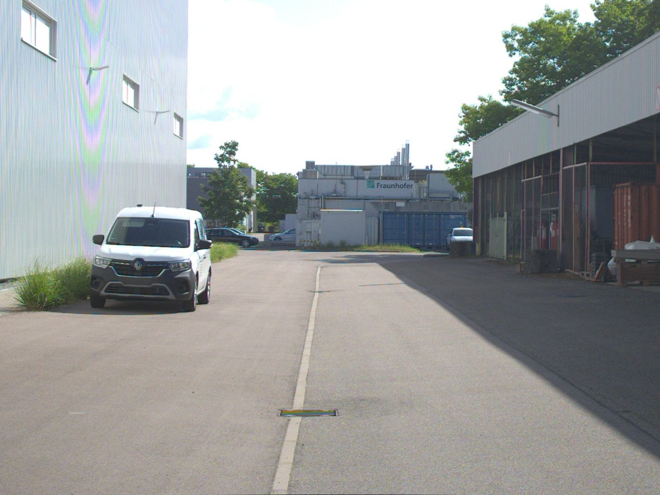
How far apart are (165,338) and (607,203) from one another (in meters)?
32.9

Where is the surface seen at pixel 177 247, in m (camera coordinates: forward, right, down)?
(24.31, -2.63, 0.00)

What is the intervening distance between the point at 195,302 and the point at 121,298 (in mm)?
1271

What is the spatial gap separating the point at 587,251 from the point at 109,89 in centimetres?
1519

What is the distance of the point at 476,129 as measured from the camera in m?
79.2

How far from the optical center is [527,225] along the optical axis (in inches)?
2257

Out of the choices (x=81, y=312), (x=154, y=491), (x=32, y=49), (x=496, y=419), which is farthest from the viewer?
(x=32, y=49)

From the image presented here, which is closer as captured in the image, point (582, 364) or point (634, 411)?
point (634, 411)

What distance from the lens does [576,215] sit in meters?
43.6

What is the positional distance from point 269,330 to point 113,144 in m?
24.0

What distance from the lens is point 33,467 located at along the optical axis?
29.3ft

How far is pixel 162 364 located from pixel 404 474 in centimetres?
697

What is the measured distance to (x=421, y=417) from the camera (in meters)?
11.8

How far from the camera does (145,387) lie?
13.4 meters

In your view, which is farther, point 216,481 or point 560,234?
point 560,234

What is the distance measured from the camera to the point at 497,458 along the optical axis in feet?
31.3

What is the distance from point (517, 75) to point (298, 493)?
221 ft

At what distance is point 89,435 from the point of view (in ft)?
34.1

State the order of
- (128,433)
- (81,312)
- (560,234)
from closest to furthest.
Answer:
(128,433)
(81,312)
(560,234)

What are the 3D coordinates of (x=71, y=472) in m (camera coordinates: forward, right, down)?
(8.77, -1.60, 1.38)

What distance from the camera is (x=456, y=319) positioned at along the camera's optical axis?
22.9 m

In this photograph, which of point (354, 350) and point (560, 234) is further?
point (560, 234)

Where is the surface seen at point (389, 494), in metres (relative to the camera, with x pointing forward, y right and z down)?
(8.29, 0.35, 1.44)
